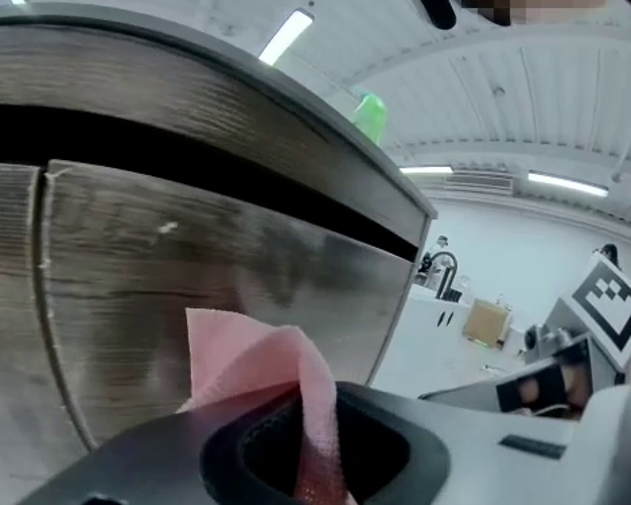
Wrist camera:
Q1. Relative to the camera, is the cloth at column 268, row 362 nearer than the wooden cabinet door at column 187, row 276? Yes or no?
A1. yes

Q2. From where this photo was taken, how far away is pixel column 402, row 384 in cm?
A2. 101.2 centimeters.

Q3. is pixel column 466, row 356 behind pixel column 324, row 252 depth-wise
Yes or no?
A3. yes

